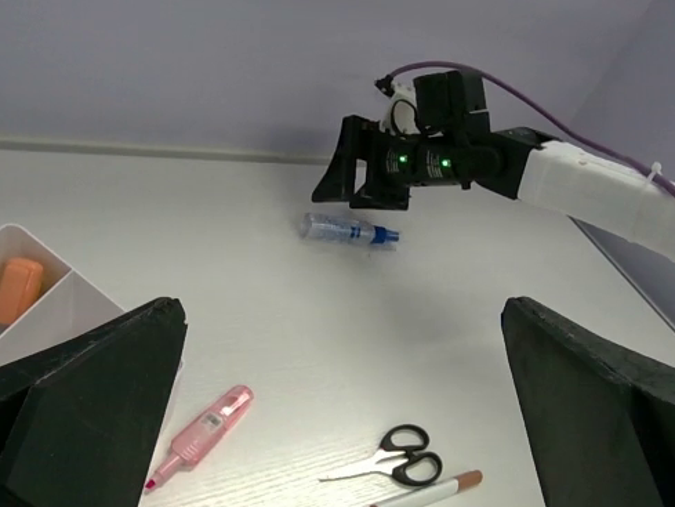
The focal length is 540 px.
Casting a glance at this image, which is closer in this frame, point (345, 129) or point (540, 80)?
point (345, 129)

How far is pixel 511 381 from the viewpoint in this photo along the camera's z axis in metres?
0.60

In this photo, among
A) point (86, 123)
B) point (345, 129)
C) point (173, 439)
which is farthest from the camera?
point (86, 123)

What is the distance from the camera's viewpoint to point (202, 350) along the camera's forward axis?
51.2 centimetres

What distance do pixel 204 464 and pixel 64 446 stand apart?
37.0 centimetres

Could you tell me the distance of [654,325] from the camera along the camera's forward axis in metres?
0.78

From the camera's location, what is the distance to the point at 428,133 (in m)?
0.58

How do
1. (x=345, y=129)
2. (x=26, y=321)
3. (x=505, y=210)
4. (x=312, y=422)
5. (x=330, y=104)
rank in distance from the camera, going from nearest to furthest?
(x=26, y=321)
(x=312, y=422)
(x=345, y=129)
(x=330, y=104)
(x=505, y=210)

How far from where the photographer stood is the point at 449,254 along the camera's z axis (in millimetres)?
745

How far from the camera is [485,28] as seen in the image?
0.79 meters

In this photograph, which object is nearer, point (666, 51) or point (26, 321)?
point (26, 321)

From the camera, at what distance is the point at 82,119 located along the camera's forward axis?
2.236 ft

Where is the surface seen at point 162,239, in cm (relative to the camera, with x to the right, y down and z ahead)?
(-19.1, -1.5, 59.8)

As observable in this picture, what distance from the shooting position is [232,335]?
53.6 centimetres

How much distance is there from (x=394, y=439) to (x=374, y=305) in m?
0.17

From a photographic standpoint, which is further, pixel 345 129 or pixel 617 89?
pixel 617 89

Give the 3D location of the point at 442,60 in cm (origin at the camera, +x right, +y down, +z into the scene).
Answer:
(15.9, -29.2, 80.4)

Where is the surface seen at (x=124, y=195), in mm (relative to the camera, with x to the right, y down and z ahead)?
(-244, -67, 632)

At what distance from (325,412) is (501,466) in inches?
7.15

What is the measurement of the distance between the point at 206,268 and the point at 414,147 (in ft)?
0.86

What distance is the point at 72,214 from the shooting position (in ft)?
1.92

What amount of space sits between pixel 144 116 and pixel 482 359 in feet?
1.71

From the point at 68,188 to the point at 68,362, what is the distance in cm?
57.7
